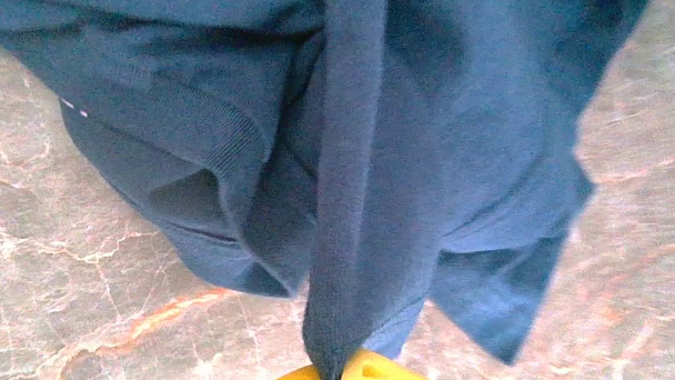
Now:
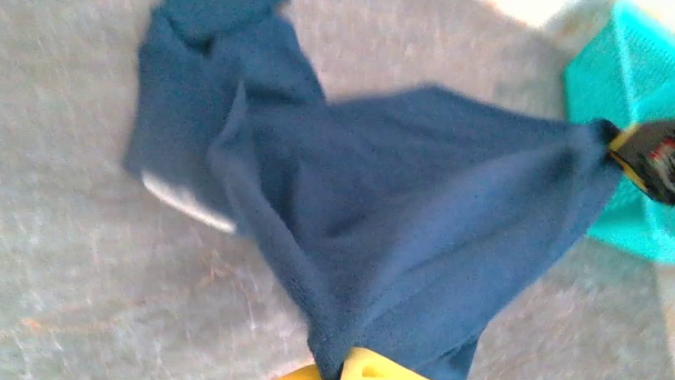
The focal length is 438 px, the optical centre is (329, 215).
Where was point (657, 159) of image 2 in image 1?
out of view
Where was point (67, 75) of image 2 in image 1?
out of view
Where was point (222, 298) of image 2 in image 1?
out of view
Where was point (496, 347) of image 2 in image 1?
[609, 233]
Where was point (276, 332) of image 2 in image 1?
[76, 255]
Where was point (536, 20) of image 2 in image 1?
out of view
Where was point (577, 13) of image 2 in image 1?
out of view
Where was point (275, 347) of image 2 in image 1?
[77, 288]
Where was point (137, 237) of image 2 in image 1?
out of view
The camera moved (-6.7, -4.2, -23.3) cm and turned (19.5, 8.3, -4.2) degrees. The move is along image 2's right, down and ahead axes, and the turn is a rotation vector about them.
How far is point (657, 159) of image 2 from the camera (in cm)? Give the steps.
Same point in image 1: out of view, so can't triangulate
Estimated depth ≈ 34.6 cm
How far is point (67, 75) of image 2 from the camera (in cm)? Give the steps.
Same point in image 1: out of view, so can't triangulate
Estimated depth ≈ 33.3 cm
